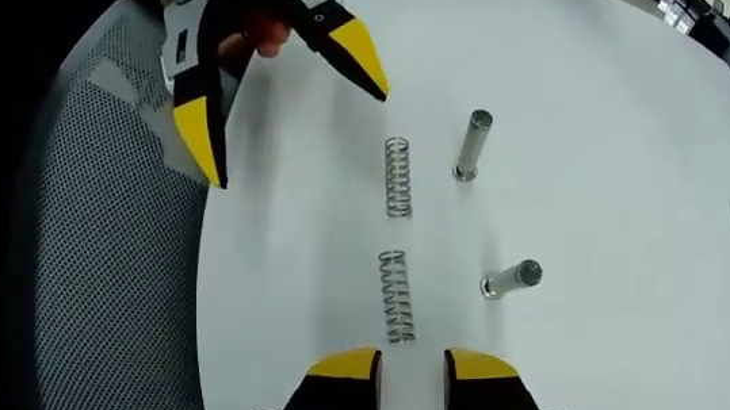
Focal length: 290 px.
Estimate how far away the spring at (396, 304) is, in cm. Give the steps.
Physical span: about 5.4 cm
Endpoints: (390, 250), (401, 340)
Apparent span = sqrt((401 - 390)^2 + (340 - 250)^2) = 91 px
Depth = focal length * physical span / apparent span = 290 * 5.4 / 91 = 17.2 cm
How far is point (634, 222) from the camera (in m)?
0.173
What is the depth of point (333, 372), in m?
0.087
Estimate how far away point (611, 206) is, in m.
0.178
